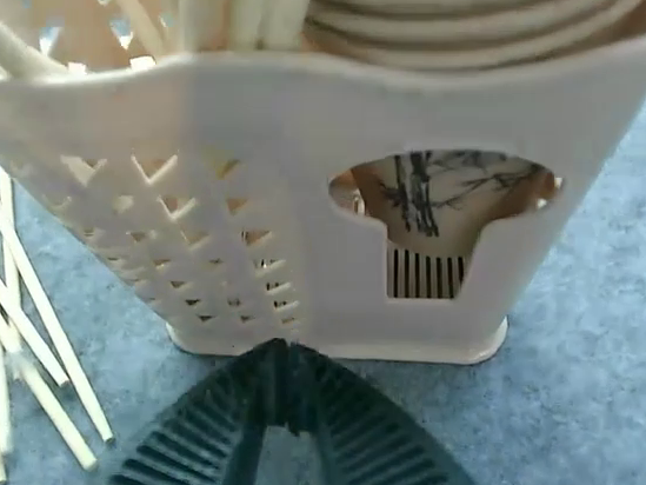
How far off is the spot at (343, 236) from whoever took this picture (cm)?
14 centimeters
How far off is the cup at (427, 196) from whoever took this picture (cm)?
13 centimeters
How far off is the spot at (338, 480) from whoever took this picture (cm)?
9 centimeters
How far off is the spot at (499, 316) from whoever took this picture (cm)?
18 centimeters
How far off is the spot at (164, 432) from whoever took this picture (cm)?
9 centimeters
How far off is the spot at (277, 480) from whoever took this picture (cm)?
20 centimeters
